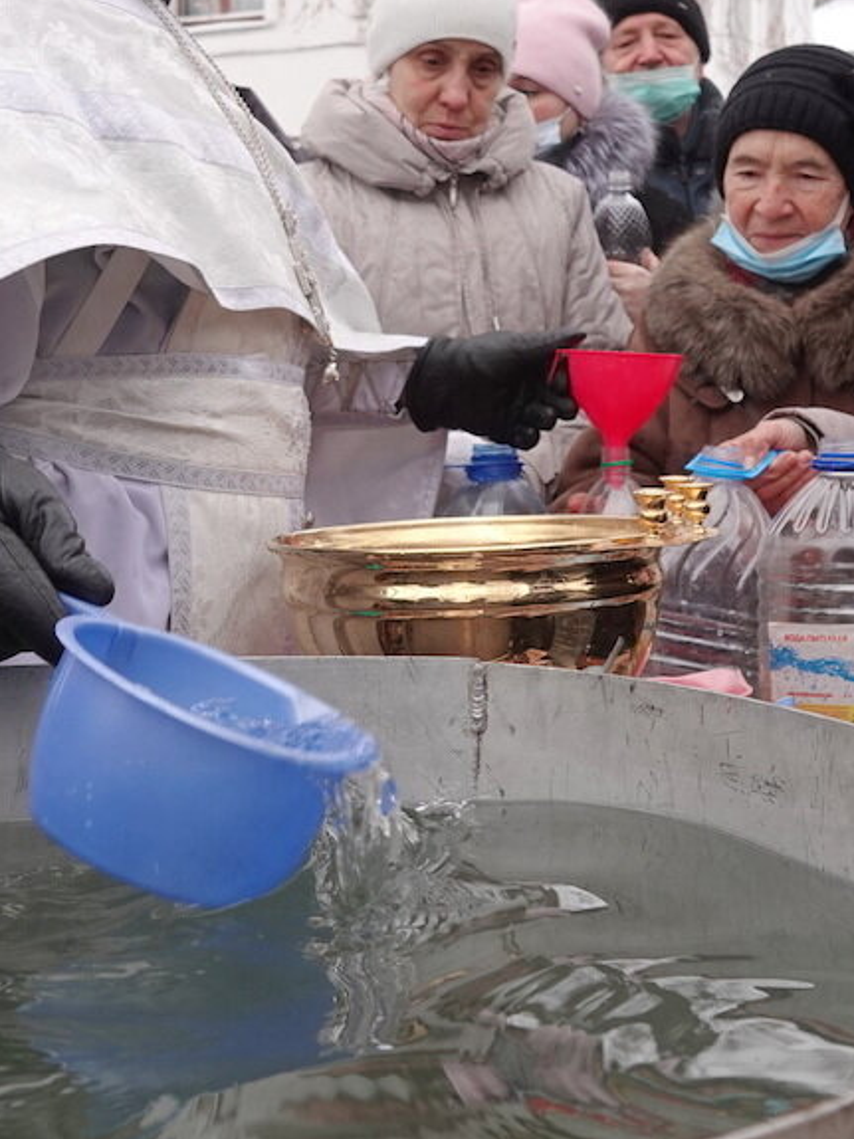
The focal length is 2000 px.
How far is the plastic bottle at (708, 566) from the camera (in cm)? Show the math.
Edges: (712, 449), (691, 673)
True size ~ 31.2 cm
Size in the image = sqrt((712 - 691)**2 + (673 - 449)**2) = 225 px
Depth = focal length * true size / size in the image = 2000 * 31.2 / 225 = 277.3 cm
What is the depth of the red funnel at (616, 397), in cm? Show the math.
Edges: (564, 366), (681, 366)
True size ~ 14.9 cm
Size in the image = 681 - 564 = 117 px
Depth = focal length * true size / size in the image = 2000 * 14.9 / 117 = 254.7 cm
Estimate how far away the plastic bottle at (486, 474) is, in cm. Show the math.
Edges: (439, 507), (546, 507)
True size ~ 15.9 cm
Size in the image = 546 - 439 = 107 px
Depth = focal length * true size / size in the image = 2000 * 15.9 / 107 = 297.2 cm
